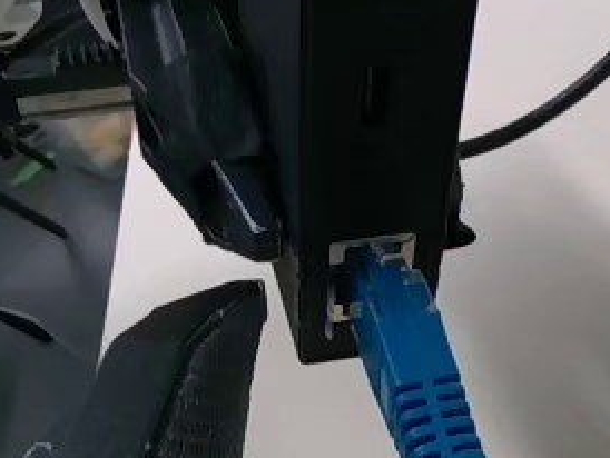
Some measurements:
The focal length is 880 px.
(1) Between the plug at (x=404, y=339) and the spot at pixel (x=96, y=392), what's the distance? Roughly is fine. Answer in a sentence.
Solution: It's about 4 cm.
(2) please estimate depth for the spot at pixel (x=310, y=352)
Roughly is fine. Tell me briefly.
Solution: Depth: 13 cm.
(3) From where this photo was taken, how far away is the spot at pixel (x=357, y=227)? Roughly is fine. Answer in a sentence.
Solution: It's about 12 cm away.
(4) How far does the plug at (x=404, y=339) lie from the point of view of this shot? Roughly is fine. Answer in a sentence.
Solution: That's 11 cm.
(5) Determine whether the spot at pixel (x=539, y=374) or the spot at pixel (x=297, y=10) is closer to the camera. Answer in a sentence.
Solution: That's the spot at pixel (x=297, y=10).
